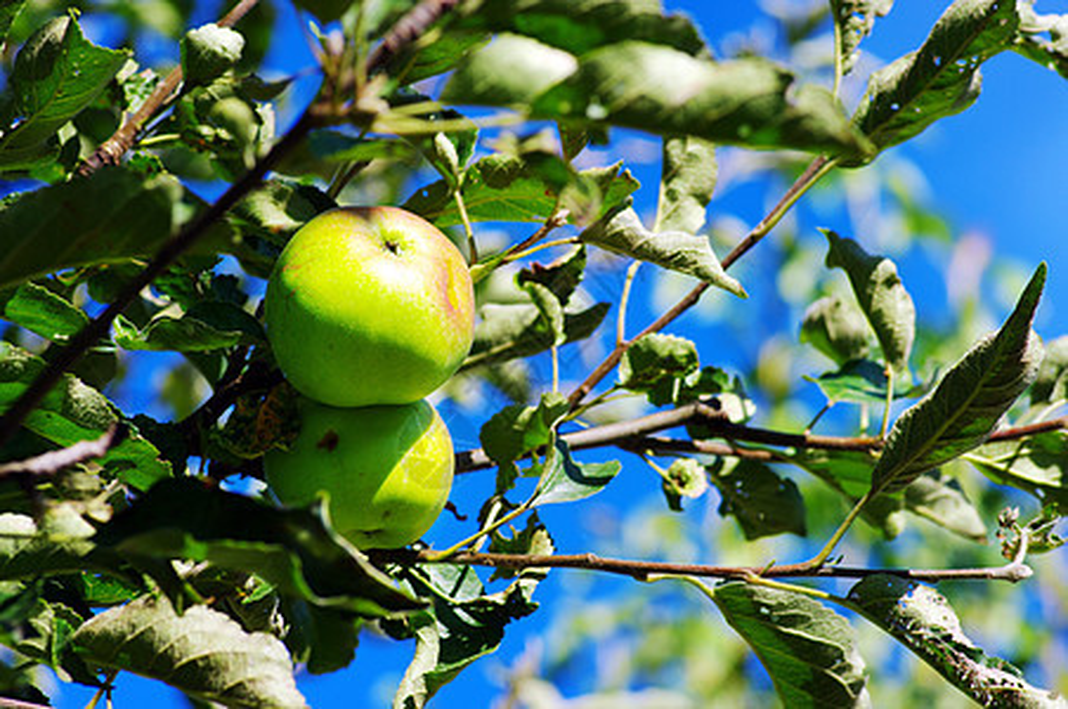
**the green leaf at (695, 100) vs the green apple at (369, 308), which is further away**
the green apple

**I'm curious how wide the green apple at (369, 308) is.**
roughly 2.7 inches

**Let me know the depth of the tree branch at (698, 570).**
roughly 21.0 inches

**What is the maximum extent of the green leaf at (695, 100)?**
roughly 3.9 inches

